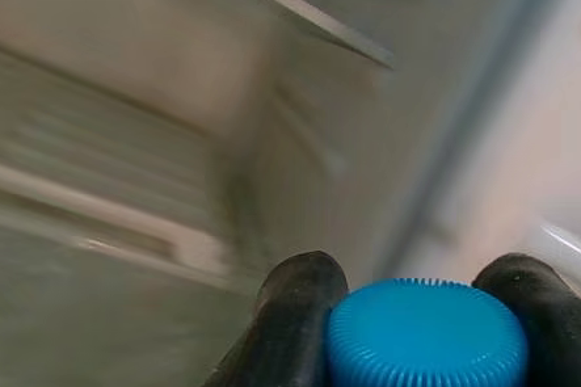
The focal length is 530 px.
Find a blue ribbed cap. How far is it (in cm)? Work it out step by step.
Pixel: (426, 354)
Opposite edges: (331, 378), (523, 378)
Size in the image = 523 − 331 = 192 px
Physical size ≈ 2.6 cm
Depth = focal length × physical size / size in the image = 530 × 2.6 / 192 = 7.2 cm
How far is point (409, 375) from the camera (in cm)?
6.7
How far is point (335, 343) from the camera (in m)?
0.073
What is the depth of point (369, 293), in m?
0.083
